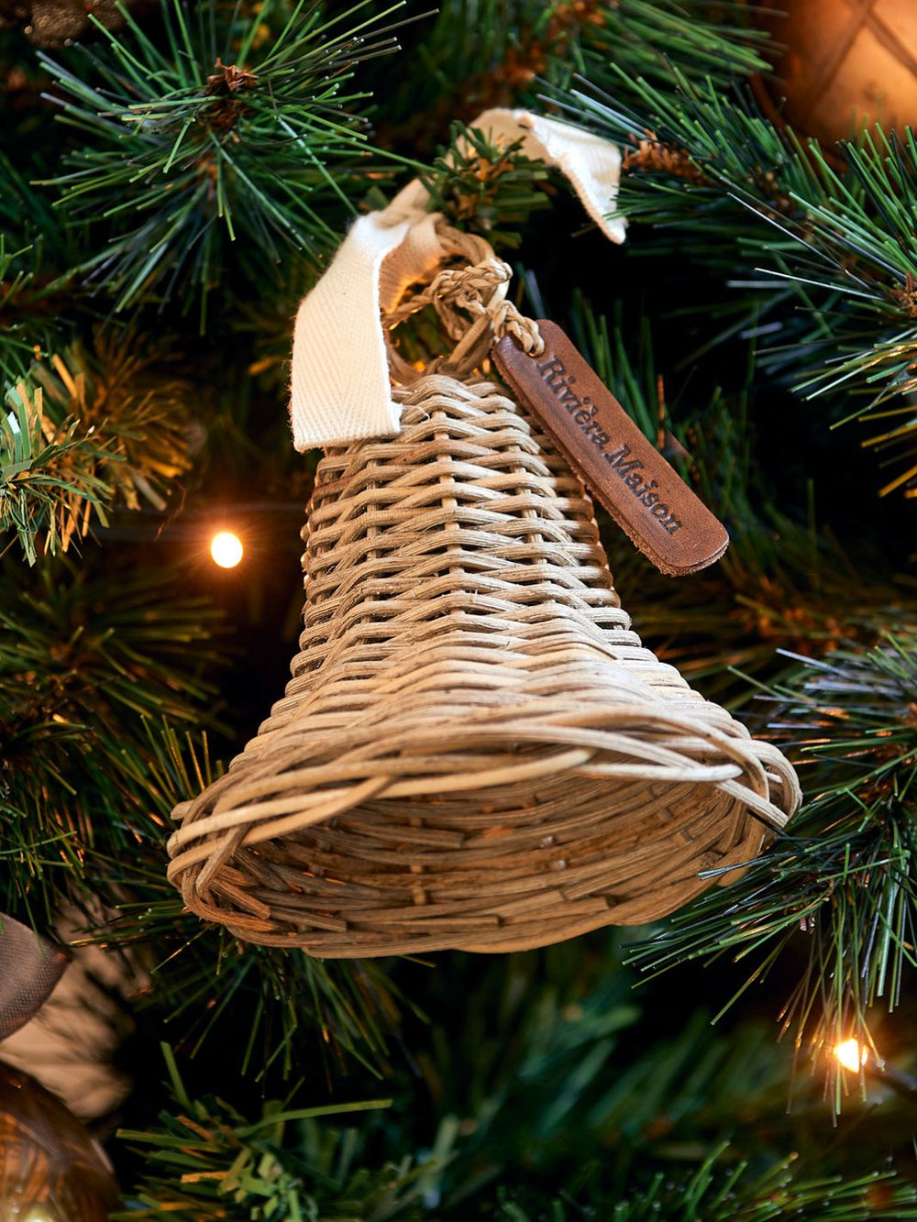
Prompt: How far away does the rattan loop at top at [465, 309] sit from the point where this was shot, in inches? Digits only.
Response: 11.8

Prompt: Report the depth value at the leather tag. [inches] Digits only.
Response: 11.2

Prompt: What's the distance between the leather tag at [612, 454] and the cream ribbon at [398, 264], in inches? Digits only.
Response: 2.1

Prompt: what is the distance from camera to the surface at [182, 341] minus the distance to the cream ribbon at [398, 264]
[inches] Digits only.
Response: 2.0

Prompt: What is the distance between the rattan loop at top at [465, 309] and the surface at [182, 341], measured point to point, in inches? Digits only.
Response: 3.2

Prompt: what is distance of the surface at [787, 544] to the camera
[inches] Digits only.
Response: 13.7

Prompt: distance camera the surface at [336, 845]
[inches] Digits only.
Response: 11.1

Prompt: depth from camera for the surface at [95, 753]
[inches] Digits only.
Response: 12.6

